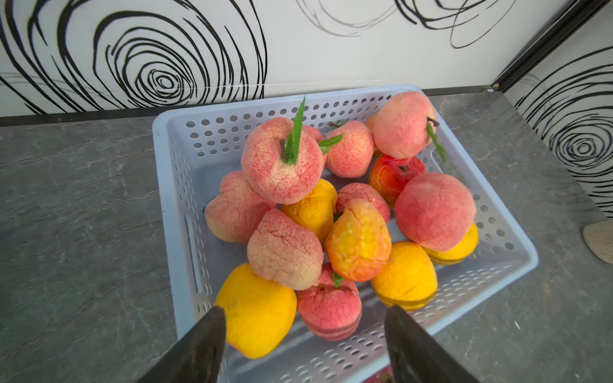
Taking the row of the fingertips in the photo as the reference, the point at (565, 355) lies below it.
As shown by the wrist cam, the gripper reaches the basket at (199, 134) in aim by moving up.
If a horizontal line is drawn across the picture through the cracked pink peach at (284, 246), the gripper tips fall below it.
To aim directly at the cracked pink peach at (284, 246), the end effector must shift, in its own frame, down.
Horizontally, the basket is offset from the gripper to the left.
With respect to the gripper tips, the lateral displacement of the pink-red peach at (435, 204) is 12 cm right.
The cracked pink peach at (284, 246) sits 7 cm from the gripper's fingertips.
